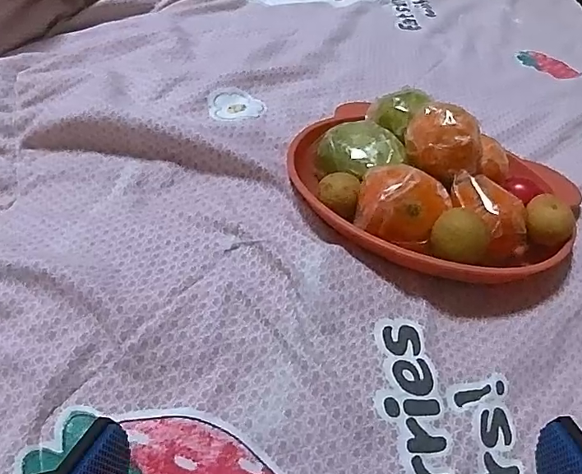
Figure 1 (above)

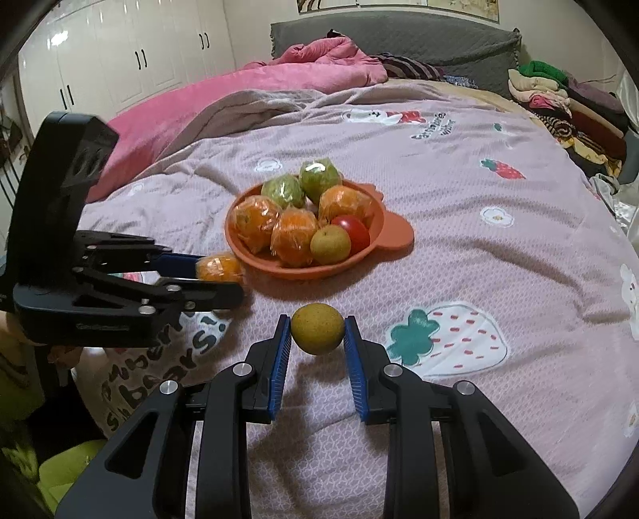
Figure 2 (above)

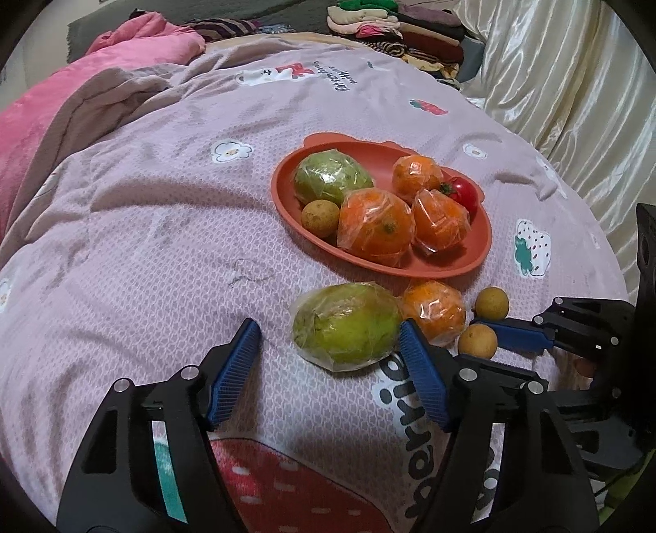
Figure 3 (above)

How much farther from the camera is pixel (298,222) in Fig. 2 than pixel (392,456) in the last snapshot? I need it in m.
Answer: 0.074 metres.
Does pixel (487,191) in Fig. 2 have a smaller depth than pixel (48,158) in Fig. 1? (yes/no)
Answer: Yes.
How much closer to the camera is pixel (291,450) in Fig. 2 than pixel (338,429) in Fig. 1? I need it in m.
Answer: 0.075 metres.
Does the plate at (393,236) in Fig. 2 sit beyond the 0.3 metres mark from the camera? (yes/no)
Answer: No.
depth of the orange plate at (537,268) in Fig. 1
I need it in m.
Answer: Around 0.204 metres.
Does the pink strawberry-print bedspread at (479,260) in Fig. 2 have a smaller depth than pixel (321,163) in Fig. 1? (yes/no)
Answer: Yes.
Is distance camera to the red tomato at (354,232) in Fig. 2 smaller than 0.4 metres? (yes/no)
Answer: Yes.
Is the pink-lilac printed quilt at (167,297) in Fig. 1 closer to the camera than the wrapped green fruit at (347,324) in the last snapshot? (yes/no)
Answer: No.
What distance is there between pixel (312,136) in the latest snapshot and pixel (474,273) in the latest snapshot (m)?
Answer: Around 0.169 metres.
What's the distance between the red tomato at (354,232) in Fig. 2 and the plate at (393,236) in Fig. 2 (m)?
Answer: Around 0.029 metres.
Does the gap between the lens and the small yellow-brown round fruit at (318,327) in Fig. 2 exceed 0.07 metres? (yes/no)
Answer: Yes.
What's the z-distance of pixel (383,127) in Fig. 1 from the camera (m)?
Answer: Around 0.261 metres.
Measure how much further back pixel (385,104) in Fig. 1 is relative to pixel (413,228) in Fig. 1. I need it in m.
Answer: Around 0.057 metres.
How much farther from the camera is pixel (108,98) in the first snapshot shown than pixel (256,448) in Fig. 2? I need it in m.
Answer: 0.182 metres.
